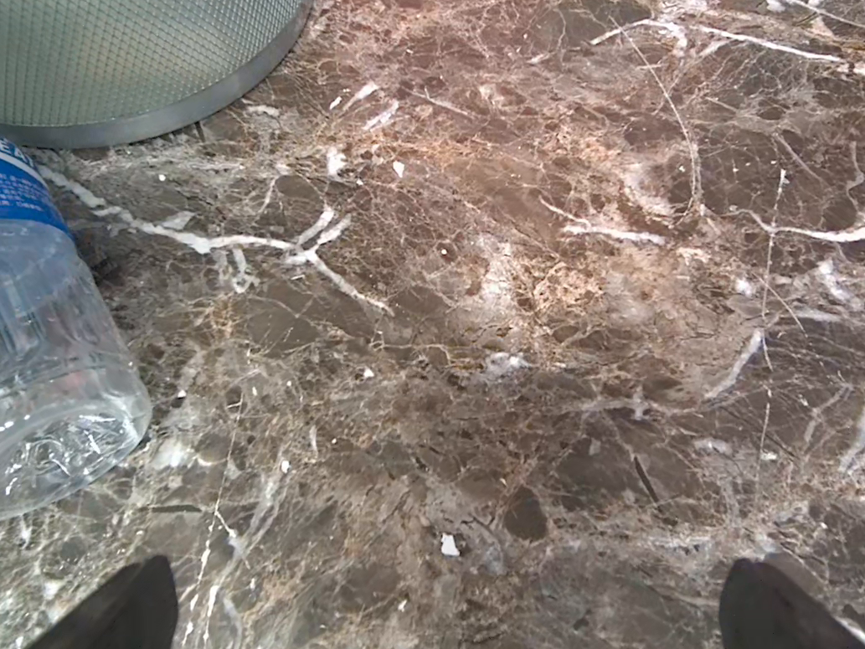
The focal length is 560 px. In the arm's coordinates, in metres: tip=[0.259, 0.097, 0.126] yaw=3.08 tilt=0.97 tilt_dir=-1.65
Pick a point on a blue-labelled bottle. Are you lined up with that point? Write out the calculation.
Blue-labelled bottle: at (23, 413)
Where the gripper would land if lowered straight down: (426, 600)
Offset right in the picture ≈ -0.122 m
Offset up in the picture ≈ 0.046 m
Picture right, in the arm's axes = (cos(yaw), sin(yaw)) = (cos(3.08), sin(3.08)) = (-0.998, 0.062)
Picture up, in the arm's axes = (-sin(yaw), cos(yaw)) = (-0.062, -0.998)
Move = offset right * picture right + offset up * picture up = -0.122 * (-0.998, 0.062) + 0.046 * (-0.062, -0.998) = (0.119, -0.053) m
New position = tip + move = (0.259, 0.097) + (0.119, -0.053) = (0.378, 0.044) m
Length of the move = sqrt(0.119^2 + (-0.053)^2) = 0.130 m
Lined up (within 0.02 m)? 0.130 >= 0.02, so no
